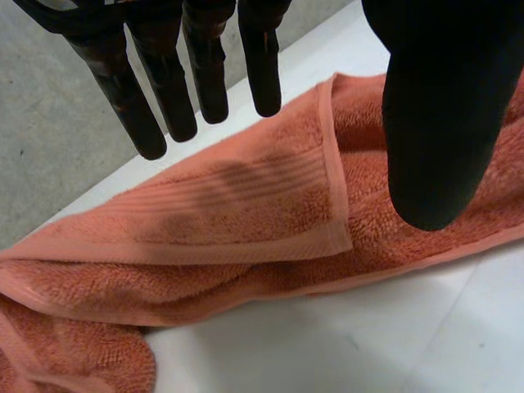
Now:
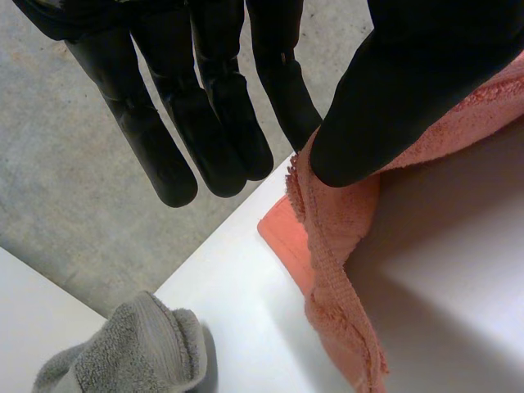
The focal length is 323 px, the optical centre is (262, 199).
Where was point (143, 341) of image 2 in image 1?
out of view
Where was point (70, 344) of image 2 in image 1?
out of view
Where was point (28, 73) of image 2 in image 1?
out of view
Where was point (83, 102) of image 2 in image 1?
out of view
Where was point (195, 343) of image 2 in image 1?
out of view
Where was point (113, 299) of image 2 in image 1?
out of view
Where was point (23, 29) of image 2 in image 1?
out of view
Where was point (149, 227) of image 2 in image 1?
out of view
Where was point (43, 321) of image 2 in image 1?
out of view
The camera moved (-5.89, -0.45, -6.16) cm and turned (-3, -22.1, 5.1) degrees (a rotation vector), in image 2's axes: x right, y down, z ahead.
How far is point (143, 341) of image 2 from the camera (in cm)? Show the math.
Same point in image 1: out of view, so can't triangulate
Estimated depth ≈ 27.0 cm
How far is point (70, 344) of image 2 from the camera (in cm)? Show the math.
Same point in image 1: out of view, so can't triangulate
Estimated depth ≈ 51.5 cm
